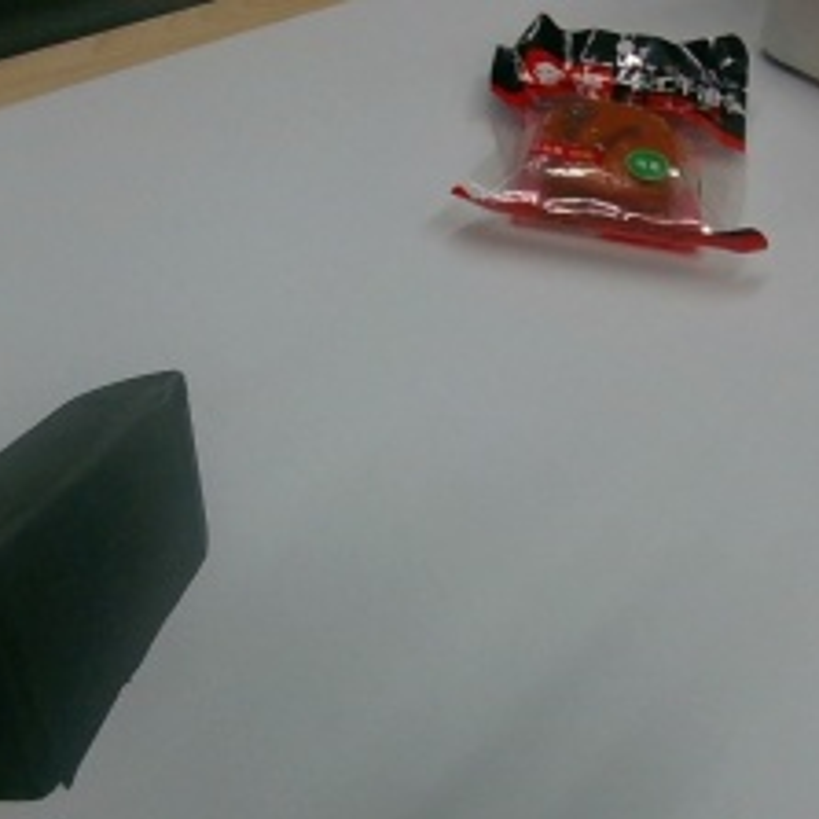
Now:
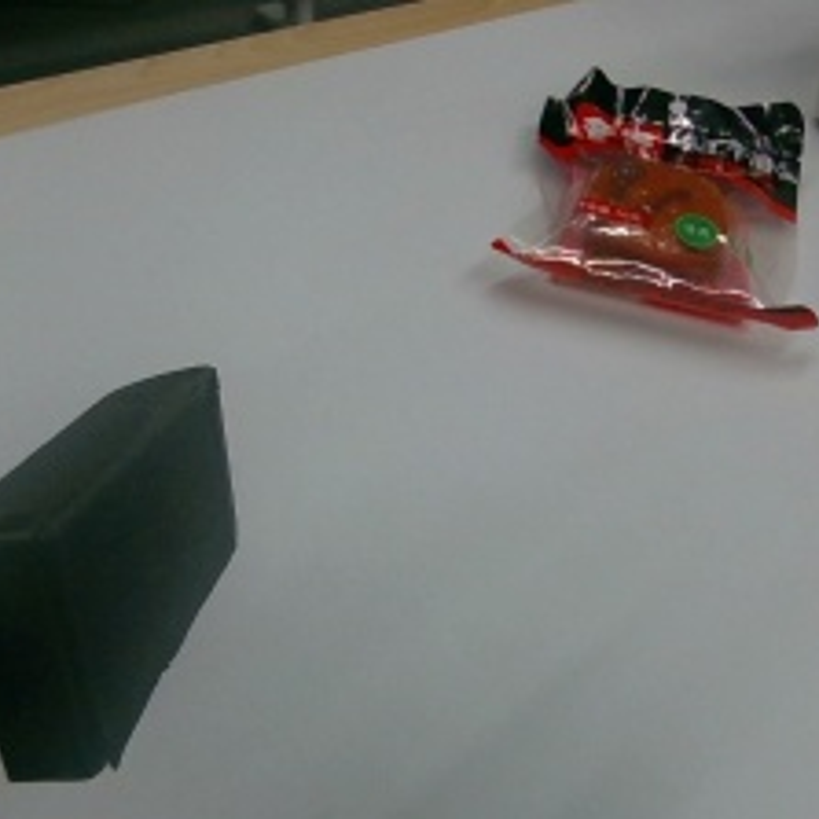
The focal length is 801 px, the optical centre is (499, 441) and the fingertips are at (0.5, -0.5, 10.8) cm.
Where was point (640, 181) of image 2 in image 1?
[592, 121]
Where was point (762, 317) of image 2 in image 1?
[714, 243]
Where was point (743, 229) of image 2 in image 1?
[694, 161]
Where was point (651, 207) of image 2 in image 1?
[603, 145]
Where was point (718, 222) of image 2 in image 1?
[668, 155]
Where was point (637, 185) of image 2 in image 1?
[588, 125]
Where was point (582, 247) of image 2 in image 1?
[538, 189]
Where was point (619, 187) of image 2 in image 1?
[571, 128]
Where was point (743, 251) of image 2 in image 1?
[695, 181]
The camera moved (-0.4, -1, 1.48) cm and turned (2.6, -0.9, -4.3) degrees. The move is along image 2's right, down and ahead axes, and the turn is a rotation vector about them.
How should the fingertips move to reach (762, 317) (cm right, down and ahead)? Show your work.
Match in image 1: (714, 243)
Lens distortion: small
With the camera's turn undone = (714, 243) rotated by (-2.6, 0.9, 4.3) degrees = (738, 297)
Disparity in x = 738 - 762 = -24 px
Pixels from centre = 738 - 499 = 239 px
Depth = (focal length * move right - pixels from centre * move ahead) / disparity = (801 * (-0.4) - 239 * 1.48) / (-24) = (-320.4 - 353.72) / (-24) = -674.12 / (-24) = 28.1 cm
Right of the camera = (x - centre x) * depth / focal length = (762 - 499) * 28.1 / 801 = 9.2 cm
Down from the camera = (y - centre y) * depth / focal length = (317 - 441) * 28.1 / 801 = -4.4 cm
From the fingertips = (right, down, depth) - fingertips = (9.2, -4.4, 28.1) - (0.5, -0.5, 10.8) = (8.7, -3.9, 17.3) cm
Between the fingers? no
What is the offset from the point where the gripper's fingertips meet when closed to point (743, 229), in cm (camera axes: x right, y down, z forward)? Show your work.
Match in image 1: (694, 161)
Lens distortion: small
With the camera's turn undone = (694, 161) rotated by (-2.6, 0.9, 4.3) degrees = (723, 216)
Disparity in x = 723 - 743 = -20 px
Pixels from centre = 723 - 499 = 224 px
Depth = (focal length * move right - pixels from centre * move ahead) / disparity = (801 * (-0.4) - 224 * 1.48) / (-20) = (-320.4 - 331.52) / (-20) = -651.92 / (-20) = 32.6 cm
Right of the camera = (x - centre x) * depth / focal length = (743 - 499) * 32.6 / 801 = 9.9 cm
Down from the camera = (y - centre y) * depth / focal length = (229 - 441) * 32.6 / 801 = -8.6 cm
From the fingertips = (right, down, depth) - fingertips = (9.9, -8.6, 32.6) - (0.5, -0.5, 10.8) = (9.4, -8.1, 21.8) cm
Between the fingers? no
